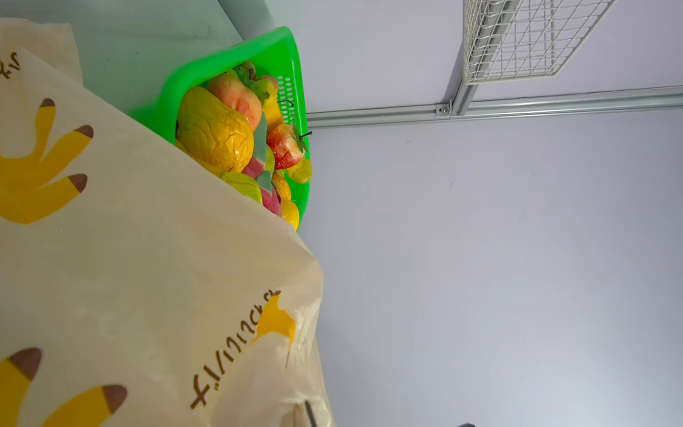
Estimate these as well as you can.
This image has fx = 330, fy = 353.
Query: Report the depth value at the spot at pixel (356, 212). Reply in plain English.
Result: 84.5 cm, roughly.
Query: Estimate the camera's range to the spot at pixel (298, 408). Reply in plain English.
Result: The camera is 8.4 cm from the spot at pixel (298, 408).
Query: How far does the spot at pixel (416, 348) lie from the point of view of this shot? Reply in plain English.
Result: It's roughly 78.6 cm from the lens.
